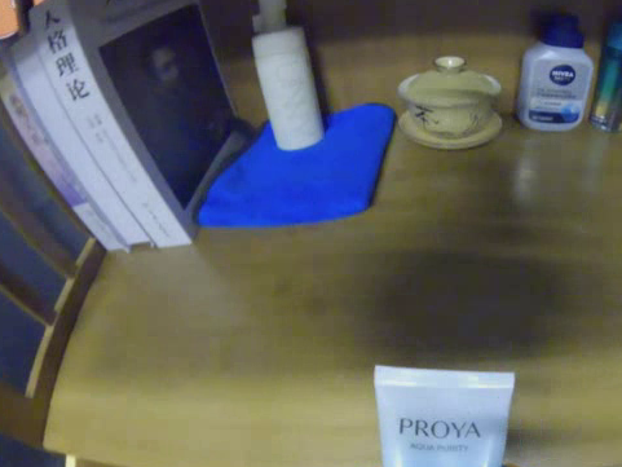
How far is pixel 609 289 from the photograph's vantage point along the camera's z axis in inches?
7.67

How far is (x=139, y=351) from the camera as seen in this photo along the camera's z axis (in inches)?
10.09

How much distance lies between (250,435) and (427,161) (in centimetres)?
26.3

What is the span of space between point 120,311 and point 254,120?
9.51 inches

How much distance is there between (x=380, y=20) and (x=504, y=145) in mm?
170

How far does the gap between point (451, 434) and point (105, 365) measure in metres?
0.248

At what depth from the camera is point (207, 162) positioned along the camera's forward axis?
0.357 m

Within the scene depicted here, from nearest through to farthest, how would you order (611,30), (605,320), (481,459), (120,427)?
1. (481,459)
2. (605,320)
3. (120,427)
4. (611,30)

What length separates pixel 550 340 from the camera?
183 mm

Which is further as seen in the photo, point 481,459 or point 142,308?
point 142,308

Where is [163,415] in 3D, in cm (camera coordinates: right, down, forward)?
(-9.6, 11.3, 21.4)

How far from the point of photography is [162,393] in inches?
8.90

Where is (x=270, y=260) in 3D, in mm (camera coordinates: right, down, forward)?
(-27, 20, 282)

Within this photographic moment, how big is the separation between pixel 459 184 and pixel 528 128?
12.1 centimetres

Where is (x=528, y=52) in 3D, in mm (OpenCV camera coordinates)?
(159, -186, 285)

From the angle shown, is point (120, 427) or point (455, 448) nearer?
point (455, 448)

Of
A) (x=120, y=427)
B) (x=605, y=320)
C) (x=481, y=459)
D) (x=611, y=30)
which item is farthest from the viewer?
(x=611, y=30)

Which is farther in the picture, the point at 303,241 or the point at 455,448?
the point at 303,241

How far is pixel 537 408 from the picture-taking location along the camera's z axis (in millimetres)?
158

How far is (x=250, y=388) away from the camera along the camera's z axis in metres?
0.213

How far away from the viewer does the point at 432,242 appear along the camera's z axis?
0.257 m

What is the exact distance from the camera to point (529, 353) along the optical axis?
0.595 feet

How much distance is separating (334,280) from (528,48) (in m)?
0.273
